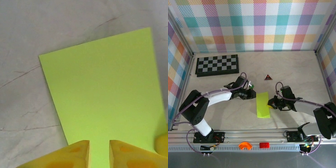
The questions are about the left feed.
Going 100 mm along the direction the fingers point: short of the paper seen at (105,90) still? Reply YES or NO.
NO
